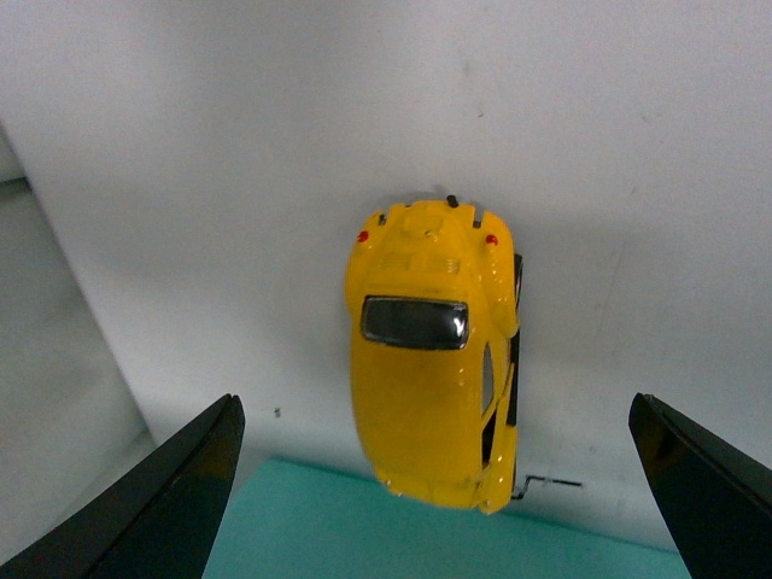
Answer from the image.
Question: How far are the tips of the gripper jaws from the yellow toy car at [432, 274], in millimetres?
Answer: 26 millimetres

